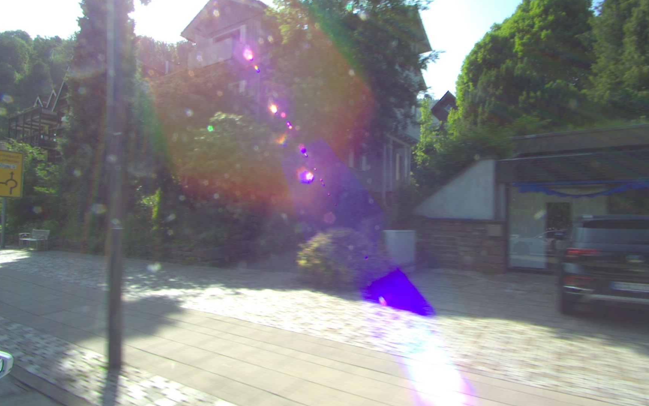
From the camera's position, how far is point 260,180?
463 inches

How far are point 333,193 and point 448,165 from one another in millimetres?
7124

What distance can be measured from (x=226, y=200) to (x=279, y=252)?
226cm

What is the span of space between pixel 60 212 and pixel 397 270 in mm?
17816

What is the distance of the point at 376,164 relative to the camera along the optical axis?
2401 cm

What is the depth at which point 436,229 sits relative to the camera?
35.8 ft

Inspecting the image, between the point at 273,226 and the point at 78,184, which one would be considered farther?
the point at 78,184

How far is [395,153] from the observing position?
976 inches

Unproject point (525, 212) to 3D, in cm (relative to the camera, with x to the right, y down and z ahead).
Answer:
(626, 29, 1126)

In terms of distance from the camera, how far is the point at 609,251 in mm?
4919

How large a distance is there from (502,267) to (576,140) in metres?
5.58

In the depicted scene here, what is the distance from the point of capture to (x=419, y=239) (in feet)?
35.0

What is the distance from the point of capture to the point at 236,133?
1231 centimetres

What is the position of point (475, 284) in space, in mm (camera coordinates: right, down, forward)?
(3482, 1803, 8330)

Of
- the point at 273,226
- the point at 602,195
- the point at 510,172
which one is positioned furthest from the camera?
the point at 273,226

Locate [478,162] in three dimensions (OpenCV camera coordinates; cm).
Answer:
(445, -113, 1052)

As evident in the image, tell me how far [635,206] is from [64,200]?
898 inches

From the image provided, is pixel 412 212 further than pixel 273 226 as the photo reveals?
No

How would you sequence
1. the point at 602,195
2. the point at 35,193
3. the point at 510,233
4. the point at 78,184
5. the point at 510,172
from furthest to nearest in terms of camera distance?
the point at 35,193, the point at 78,184, the point at 510,233, the point at 510,172, the point at 602,195

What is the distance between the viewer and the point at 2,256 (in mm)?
12611

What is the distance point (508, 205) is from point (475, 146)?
1.94 metres

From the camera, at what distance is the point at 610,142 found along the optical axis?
11436 millimetres

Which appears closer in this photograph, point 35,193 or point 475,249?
point 475,249
